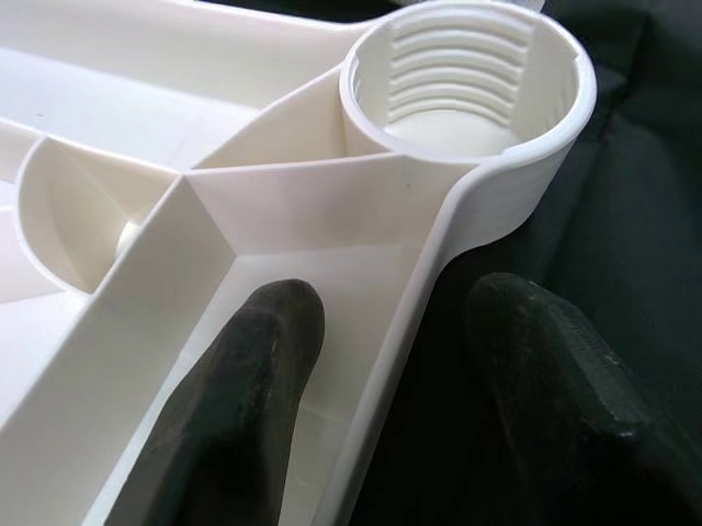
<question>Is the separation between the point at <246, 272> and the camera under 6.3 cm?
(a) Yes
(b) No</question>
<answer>b</answer>
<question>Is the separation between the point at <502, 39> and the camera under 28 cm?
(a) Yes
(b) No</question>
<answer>a</answer>
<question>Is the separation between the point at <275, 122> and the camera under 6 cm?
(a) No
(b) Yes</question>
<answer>a</answer>
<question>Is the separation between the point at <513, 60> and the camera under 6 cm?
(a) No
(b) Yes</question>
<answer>a</answer>
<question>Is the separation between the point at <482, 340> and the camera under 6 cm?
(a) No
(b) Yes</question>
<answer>a</answer>
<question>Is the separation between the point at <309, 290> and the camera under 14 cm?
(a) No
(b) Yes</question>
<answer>b</answer>
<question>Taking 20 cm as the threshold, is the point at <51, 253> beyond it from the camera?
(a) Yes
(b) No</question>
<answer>b</answer>
